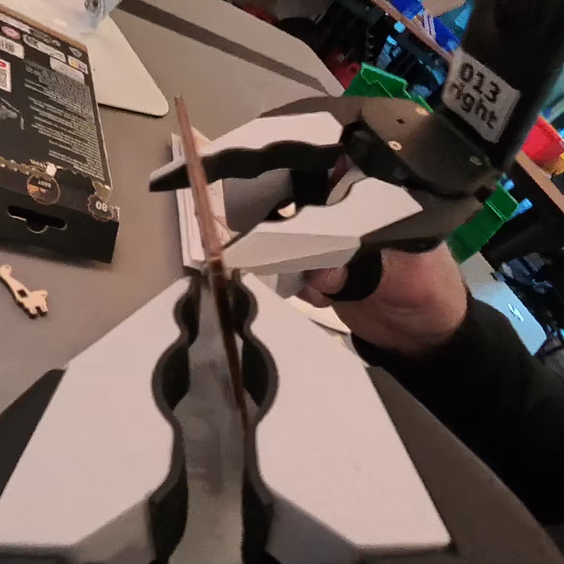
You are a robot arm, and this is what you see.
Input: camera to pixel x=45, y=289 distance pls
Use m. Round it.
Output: 0.24
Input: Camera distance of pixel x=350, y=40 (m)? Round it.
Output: 3.61
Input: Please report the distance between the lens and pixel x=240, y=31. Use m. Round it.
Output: 0.79
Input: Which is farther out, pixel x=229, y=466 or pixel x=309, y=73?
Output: pixel x=309, y=73
